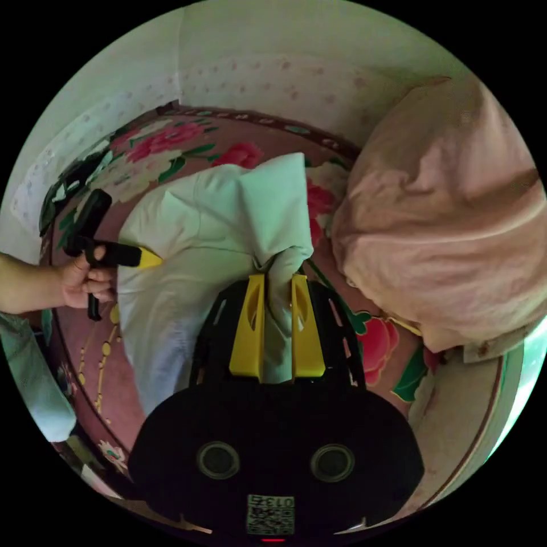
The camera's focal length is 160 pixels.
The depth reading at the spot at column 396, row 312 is thirty-four centimetres.
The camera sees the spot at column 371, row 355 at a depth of thirty-two centimetres.
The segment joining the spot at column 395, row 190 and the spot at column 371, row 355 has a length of forty centimetres.
